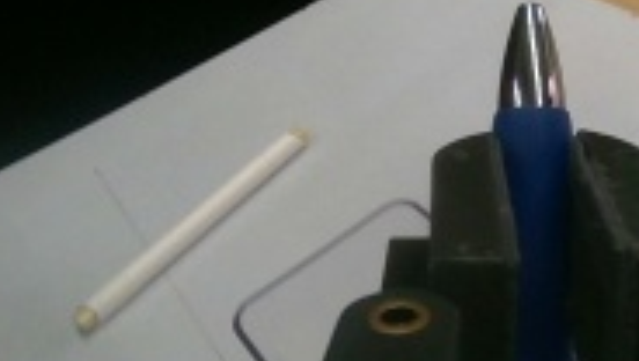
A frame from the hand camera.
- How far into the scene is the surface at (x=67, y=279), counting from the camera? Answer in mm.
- ~408 millimeters
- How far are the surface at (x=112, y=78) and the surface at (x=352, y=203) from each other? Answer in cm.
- ~50.9 centimeters
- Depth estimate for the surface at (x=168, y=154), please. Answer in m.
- ~0.464 meters
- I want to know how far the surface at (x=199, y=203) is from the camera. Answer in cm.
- ~42.1 centimeters
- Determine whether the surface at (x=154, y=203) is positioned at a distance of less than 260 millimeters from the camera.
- No
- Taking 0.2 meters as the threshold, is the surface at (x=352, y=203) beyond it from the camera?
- Yes
